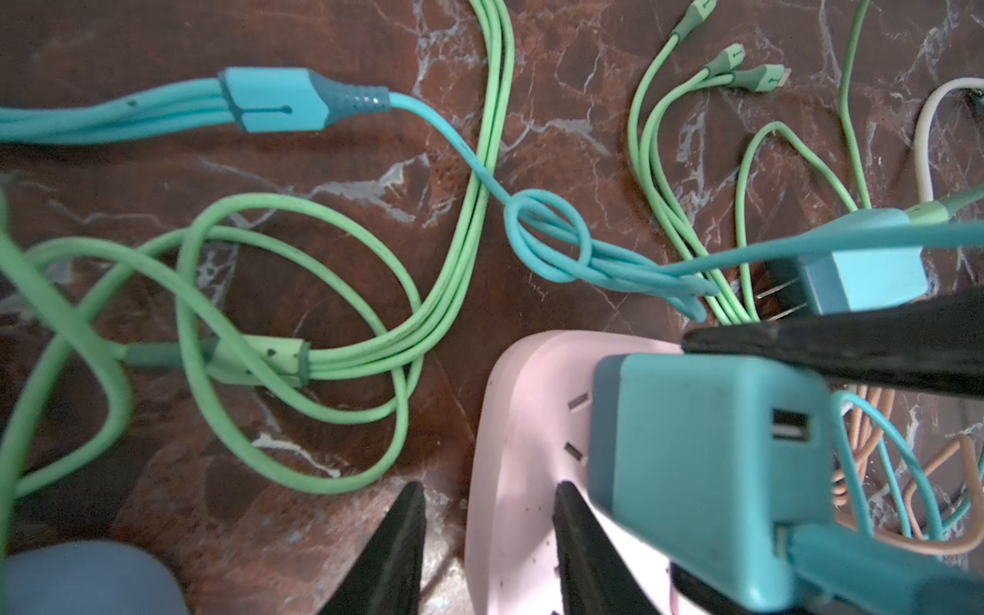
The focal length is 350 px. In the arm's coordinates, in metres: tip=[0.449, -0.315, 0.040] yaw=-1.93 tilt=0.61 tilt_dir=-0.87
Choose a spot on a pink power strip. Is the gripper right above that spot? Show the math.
Pink power strip: at (534, 428)
Where the gripper would land: (483, 500)
Offset right in the picture ~ 0.015 m
Offset up in the picture ~ 0.018 m
Picture right, in the arm's axes = (cos(yaw), sin(yaw)) = (cos(-1.93), sin(-1.93)) = (-0.352, -0.936)
Picture up, in the arm's axes = (-sin(yaw), cos(yaw)) = (0.936, -0.352)
Move = offset right * picture right + offset up * picture up = 0.015 * (-0.352, -0.936) + 0.018 * (0.936, -0.352) = (0.012, -0.020) m
Target = tip + move = (0.449, -0.315) + (0.012, -0.020) = (0.461, -0.335) m
Length of the move = sqrt(0.012**2 + (-0.020)**2) = 0.023 m
Lined up (within 0.02 m)? 0.023 >= 0.02, so no
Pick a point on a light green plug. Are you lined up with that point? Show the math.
Light green plug: at (763, 78)
Where the gripper would land: (483, 500)
Offset right in the picture ~ 0.152 m
Offset up in the picture ~ 0.159 m
Picture right, in the arm's axes = (cos(yaw), sin(yaw)) = (cos(-1.93), sin(-1.93)) = (-0.352, -0.936)
Picture up, in the arm's axes = (-sin(yaw), cos(yaw)) = (0.936, -0.352)
Move = offset right * picture right + offset up * picture up = 0.152 * (-0.352, -0.936) + 0.159 * (0.936, -0.352) = (0.095, -0.198) m
Target = tip + move = (0.449, -0.315) + (0.095, -0.198) = (0.544, -0.513) m
Length of the move = sqrt(0.095**2 + (-0.198)**2) = 0.220 m
Lined up (within 0.02 m)? 0.220 >= 0.02, so no
